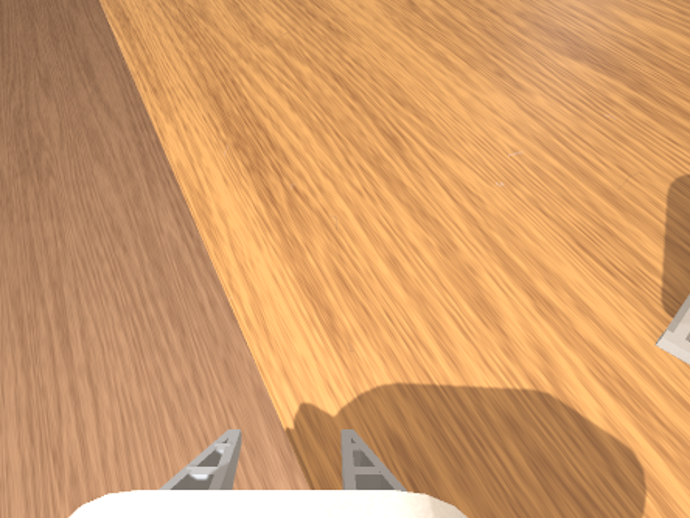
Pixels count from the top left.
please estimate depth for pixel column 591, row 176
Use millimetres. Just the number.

200

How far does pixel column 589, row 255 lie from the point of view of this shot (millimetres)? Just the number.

181

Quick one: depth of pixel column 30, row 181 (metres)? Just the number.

1.239

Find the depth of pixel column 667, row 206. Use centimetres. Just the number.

18.7

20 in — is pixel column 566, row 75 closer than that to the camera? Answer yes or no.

yes

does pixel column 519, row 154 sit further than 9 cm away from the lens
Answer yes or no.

yes

